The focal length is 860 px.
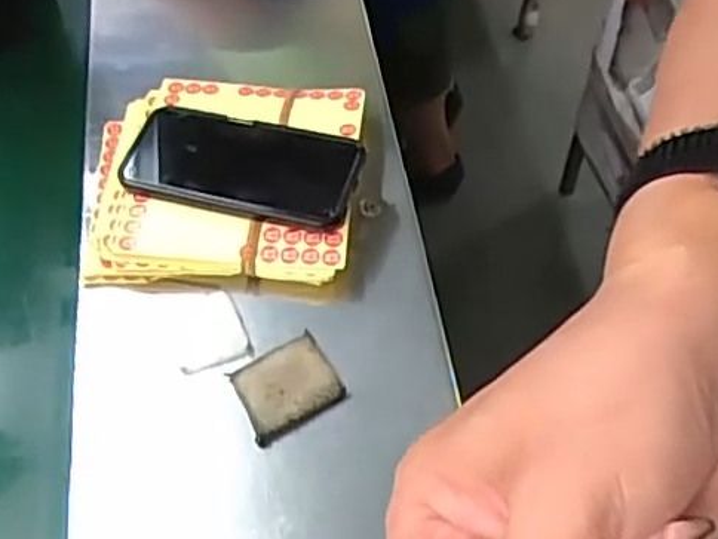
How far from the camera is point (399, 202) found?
2.127ft

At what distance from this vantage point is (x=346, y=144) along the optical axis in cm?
60.0

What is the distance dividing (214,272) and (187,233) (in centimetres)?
3.3

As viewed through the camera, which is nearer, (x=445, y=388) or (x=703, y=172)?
(x=703, y=172)

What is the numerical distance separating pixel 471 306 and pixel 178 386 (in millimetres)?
1070

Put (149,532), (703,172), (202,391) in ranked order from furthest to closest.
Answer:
1. (202,391)
2. (149,532)
3. (703,172)

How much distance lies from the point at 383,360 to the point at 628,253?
0.340 meters

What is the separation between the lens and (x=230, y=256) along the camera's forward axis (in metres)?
0.573

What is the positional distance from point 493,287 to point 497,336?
0.312 ft

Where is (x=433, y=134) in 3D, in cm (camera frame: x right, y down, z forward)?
(12.8, -23.2, 148.9)

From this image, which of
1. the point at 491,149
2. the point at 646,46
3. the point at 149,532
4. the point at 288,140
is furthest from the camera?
the point at 491,149

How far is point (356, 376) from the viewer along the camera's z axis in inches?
21.54

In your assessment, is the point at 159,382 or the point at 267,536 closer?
the point at 267,536

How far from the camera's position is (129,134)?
0.651 meters

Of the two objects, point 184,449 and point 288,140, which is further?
point 288,140

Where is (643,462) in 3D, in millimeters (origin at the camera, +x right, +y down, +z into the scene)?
(59, 40, 184)

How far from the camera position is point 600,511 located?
180 millimetres

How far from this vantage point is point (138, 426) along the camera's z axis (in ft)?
1.736

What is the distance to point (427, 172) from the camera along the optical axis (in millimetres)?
1546

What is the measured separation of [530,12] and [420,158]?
1.851 feet

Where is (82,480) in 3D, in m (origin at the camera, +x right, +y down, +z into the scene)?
(-0.166, 0.126, 0.505)

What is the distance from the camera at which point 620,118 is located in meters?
1.376

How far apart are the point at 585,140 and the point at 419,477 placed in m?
1.371
